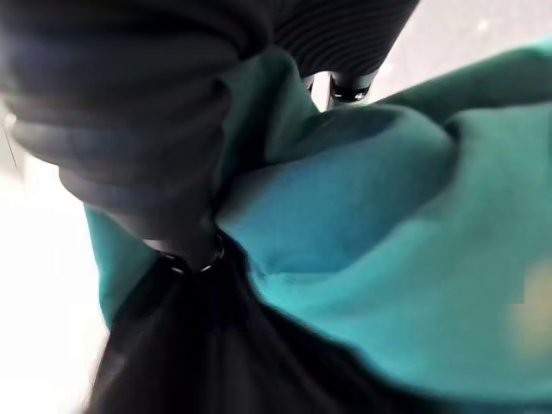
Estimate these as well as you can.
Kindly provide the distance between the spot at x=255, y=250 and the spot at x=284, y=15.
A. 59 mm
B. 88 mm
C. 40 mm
A

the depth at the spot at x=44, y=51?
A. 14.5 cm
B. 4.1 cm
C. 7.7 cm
B

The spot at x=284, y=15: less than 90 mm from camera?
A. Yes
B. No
A

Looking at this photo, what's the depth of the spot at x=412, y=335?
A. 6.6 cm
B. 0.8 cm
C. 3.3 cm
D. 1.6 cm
A

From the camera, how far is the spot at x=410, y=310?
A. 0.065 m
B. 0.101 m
A

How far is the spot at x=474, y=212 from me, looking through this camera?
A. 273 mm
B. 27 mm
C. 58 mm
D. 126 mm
C

